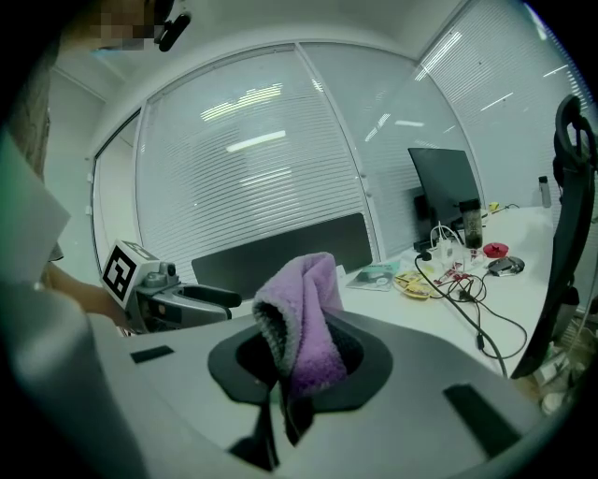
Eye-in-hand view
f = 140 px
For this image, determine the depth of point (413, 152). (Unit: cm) 46.6
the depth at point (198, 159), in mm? 575
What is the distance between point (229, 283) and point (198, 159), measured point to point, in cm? 64.0
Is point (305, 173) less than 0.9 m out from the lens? Yes.
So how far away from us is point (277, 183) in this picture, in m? 0.610
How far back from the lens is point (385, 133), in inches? 24.2
